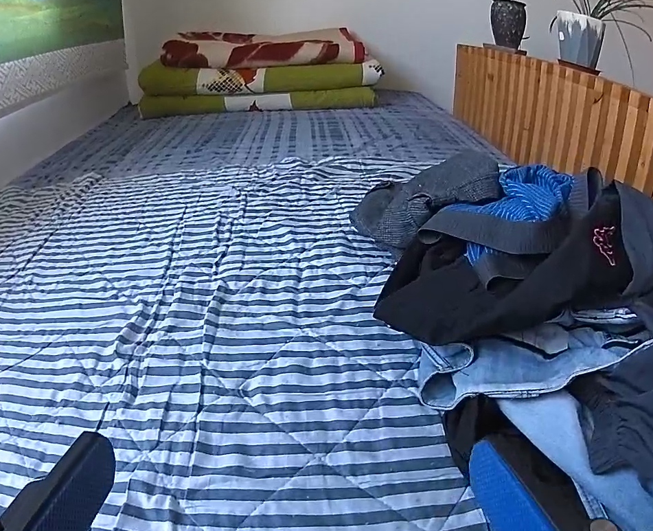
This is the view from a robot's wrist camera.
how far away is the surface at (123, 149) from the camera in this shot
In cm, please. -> 110 centimeters
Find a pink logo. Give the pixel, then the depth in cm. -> (605, 244), 29 centimeters
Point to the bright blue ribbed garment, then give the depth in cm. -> (529, 197), 36 centimeters
